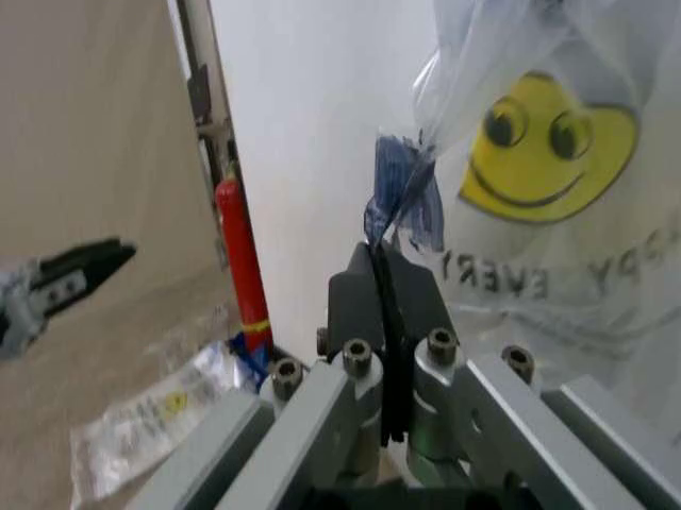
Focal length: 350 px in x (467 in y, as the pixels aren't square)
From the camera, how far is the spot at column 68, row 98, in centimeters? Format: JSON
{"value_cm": 165.4}
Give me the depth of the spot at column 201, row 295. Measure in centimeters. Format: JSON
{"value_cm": 164.3}
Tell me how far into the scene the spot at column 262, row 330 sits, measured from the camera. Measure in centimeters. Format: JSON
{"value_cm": 105.7}
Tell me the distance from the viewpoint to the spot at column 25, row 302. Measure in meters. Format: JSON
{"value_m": 0.215}
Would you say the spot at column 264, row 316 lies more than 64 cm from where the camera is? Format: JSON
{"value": true}
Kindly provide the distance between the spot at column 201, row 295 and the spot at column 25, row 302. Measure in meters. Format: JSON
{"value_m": 1.501}
